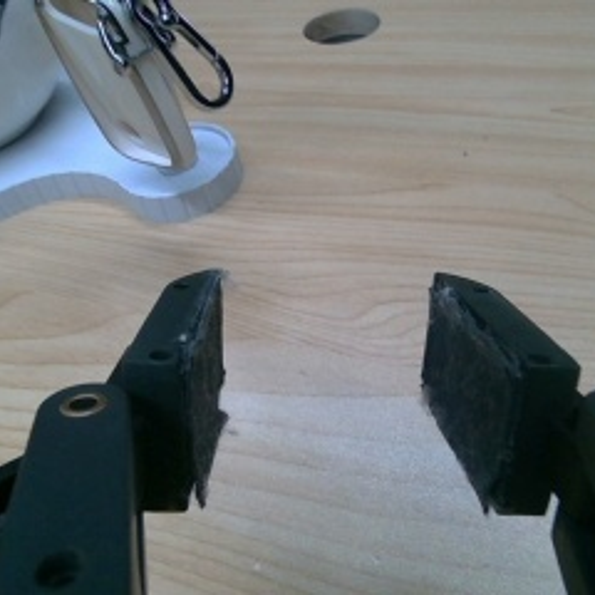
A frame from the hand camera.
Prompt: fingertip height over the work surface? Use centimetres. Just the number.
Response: 6.8

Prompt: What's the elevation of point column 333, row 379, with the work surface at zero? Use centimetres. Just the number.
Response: 0.0

